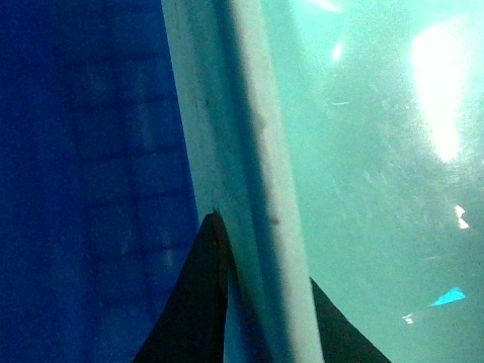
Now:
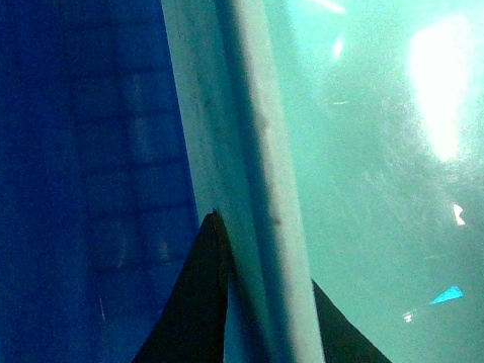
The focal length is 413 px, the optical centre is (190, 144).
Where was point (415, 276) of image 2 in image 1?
[416, 276]
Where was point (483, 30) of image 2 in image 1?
out of view
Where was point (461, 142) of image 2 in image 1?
[463, 140]
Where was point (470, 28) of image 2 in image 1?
[473, 25]
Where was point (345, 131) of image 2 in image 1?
[345, 130]
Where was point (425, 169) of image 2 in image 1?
[427, 168]
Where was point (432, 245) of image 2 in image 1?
[434, 245]
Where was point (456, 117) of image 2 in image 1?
[458, 116]
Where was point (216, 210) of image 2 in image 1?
on the gripper
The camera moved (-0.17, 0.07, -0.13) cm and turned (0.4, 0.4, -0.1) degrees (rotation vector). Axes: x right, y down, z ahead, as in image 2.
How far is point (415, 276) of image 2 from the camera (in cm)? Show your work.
Same point in image 1: (416, 276)
Lens distortion: small
With the camera's turn undone = (416, 276) rotated by (-0.4, -0.4, 0.1) degrees = (413, 279)
Parallax in y = 279 − 276 = 3 px, too small to triangulate
Depth ≈ 15.0 cm
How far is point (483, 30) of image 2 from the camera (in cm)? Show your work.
Same point in image 1: out of view, so can't triangulate
Depth ≈ 15.9 cm
